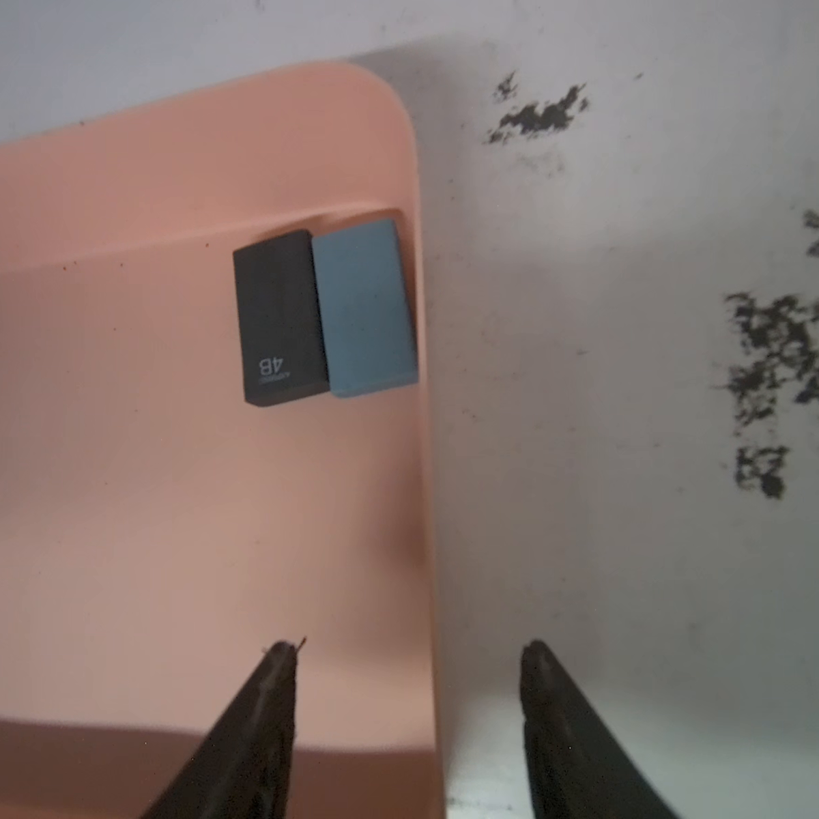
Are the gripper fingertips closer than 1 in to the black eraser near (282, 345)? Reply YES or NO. NO
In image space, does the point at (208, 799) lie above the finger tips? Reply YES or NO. NO
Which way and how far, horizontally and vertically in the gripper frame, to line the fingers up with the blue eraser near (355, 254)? left by 0.6 in, up by 2.6 in
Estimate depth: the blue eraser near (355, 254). 5.1 in
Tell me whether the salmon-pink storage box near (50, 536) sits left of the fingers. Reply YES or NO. YES
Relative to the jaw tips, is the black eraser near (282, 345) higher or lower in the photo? higher
